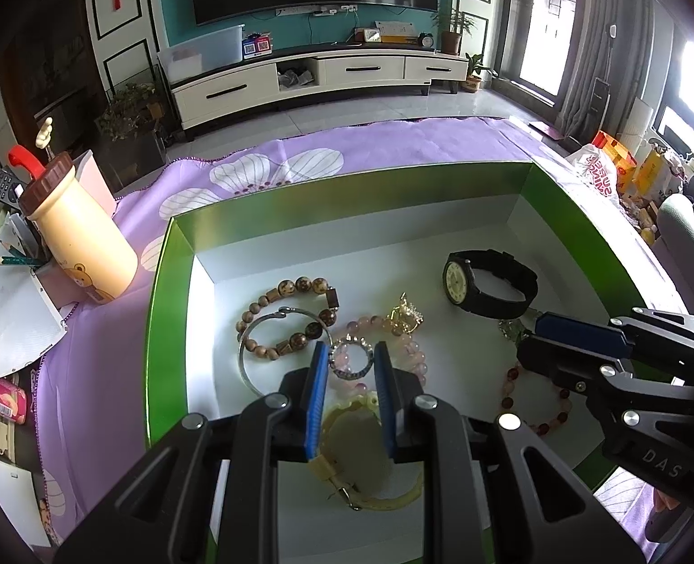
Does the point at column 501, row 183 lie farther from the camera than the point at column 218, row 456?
Yes
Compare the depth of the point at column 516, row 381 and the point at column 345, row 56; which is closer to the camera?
The point at column 516, row 381
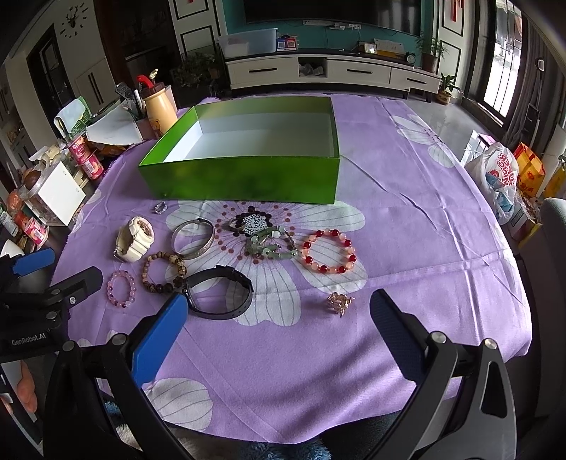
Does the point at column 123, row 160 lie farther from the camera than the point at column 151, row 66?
No
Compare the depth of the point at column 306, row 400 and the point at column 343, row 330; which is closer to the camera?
The point at column 306, row 400
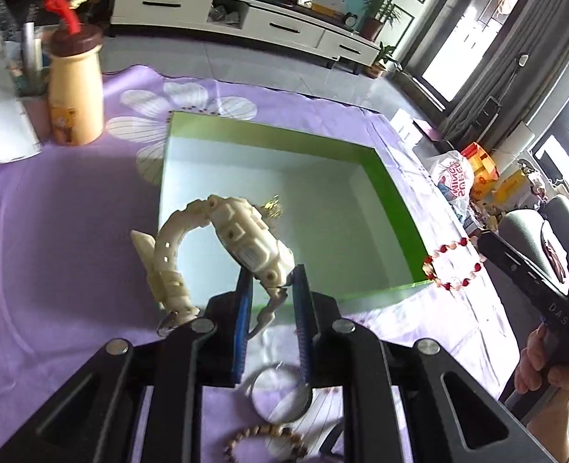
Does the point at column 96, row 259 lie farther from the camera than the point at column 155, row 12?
No
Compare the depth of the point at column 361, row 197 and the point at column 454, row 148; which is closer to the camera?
The point at column 361, row 197
